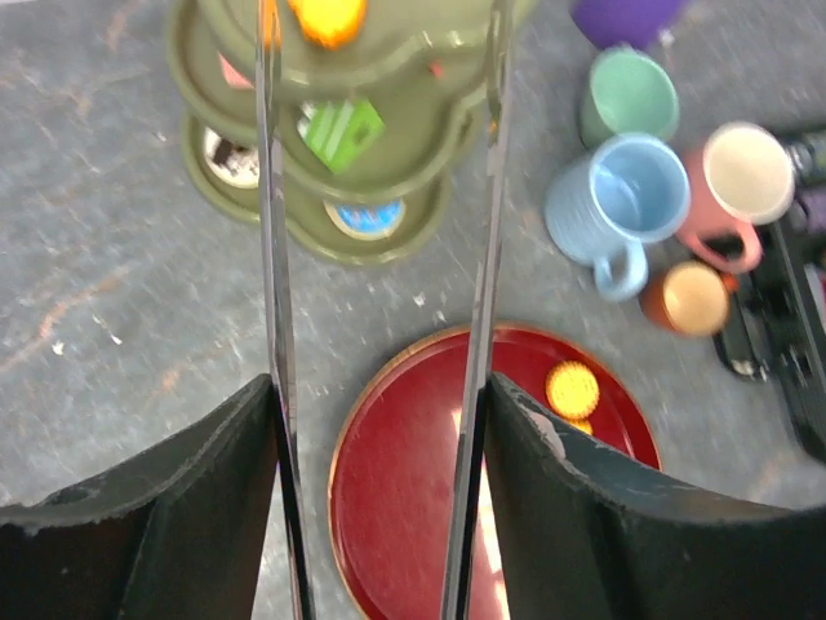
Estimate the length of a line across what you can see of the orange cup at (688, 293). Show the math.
Actual span ≈ 6.6 cm
Edges: (676, 330), (699, 262)
Span in the image = √((699 - 676)² + (330 - 262)²) = 72 px
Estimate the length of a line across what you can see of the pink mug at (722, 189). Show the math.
Actual span ≈ 8.3 cm
Edges: (687, 170), (777, 219)
Span in the image = √((777 - 687)² + (219 - 170)²) = 102 px
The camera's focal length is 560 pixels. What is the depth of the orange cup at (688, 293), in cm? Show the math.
Distance = focal length · actual span / span in the image = 560 · 6.6 / 72 = 51.3 cm
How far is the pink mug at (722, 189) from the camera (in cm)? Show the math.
Distance = focal length · actual span / span in the image = 560 · 8.3 / 102 = 45.6 cm
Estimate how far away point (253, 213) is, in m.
0.494
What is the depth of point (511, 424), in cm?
11.2
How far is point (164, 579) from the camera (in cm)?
7.1
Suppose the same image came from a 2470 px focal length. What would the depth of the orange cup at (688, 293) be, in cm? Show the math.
Distance = focal length · actual span / span in the image = 2470 · 6.6 / 72 = 226.4 cm
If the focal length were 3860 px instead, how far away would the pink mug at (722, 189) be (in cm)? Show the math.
Distance = focal length · actual span / span in the image = 3860 · 8.3 / 102 = 314.1 cm
